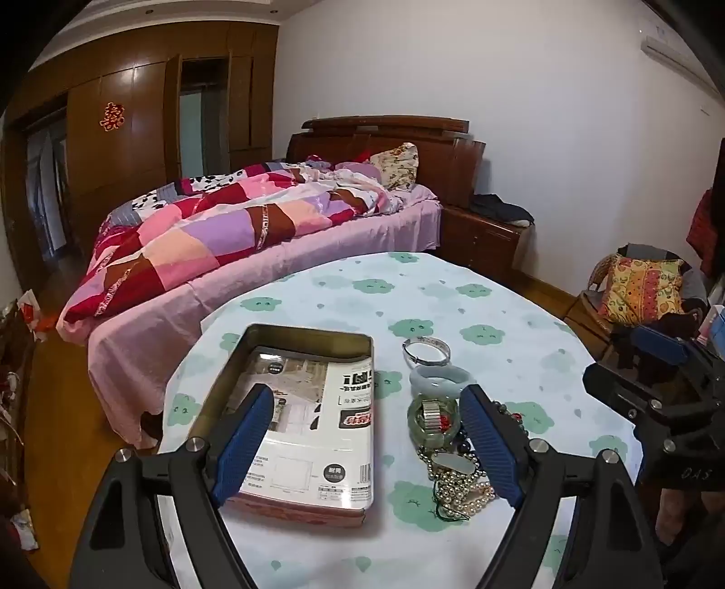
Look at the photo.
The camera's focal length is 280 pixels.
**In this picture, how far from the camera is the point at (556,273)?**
1.616 m

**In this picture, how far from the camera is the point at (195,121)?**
2.607 m

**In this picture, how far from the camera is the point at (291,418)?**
0.259 m

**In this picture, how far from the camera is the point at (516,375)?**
0.322 m

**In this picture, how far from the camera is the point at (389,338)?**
0.379 m

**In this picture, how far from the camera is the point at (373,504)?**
0.194 m

